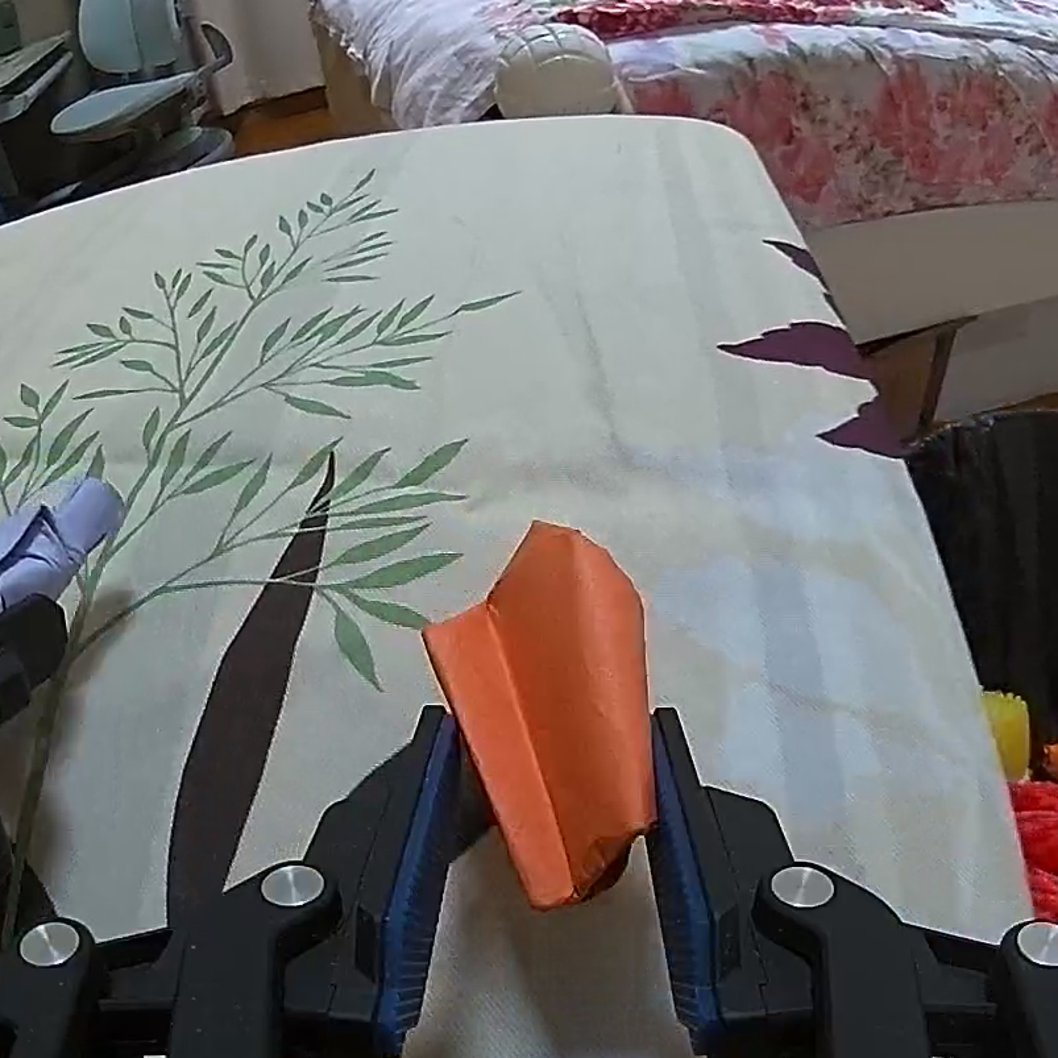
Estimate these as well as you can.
**Question:** Width across the folded orange paper at pixel (550,698), please.
**Answer:** That'd be about 2.6 centimetres.

**Question:** For this image, determine the depth of the floral cover.
**Answer:** Its depth is about 62.8 centimetres.

**Question:** Could you figure out which of the folded orange paper at pixel (550,698) and the blue chair is farther away?
**Answer:** The blue chair.

**Question:** Estimate the true distance between the blue chair at pixel (142,38) and the blue paper at pixel (21,552).
**Answer:** Close to 253.4 centimetres.

